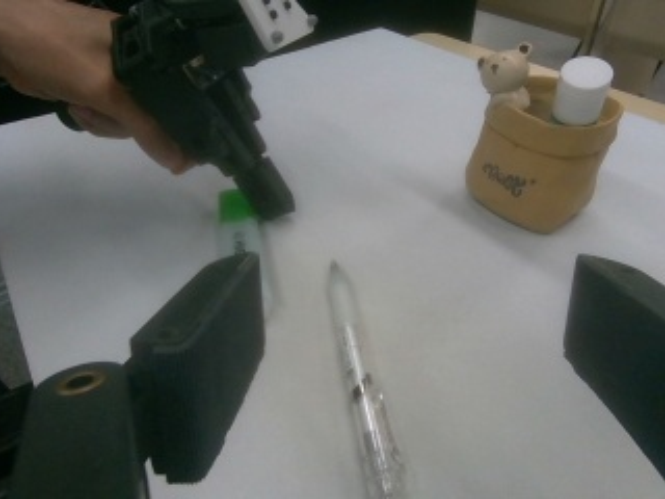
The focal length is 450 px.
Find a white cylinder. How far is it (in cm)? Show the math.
Location: (580, 90)
Endpoints: (558, 85), (605, 96)
Span in pixels = sqrt((605 - 558)^2 + (96 - 85)^2) = 48 px
True span ≈ 2.4 cm
Distance = focal length * true span / span in pixels = 450 * 2.4 / 48 = 22.5 cm
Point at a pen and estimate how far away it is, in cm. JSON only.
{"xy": [360, 375], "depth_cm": 20.8}
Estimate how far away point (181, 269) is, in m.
0.28
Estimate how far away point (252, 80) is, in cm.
49.6
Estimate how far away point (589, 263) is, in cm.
9.4
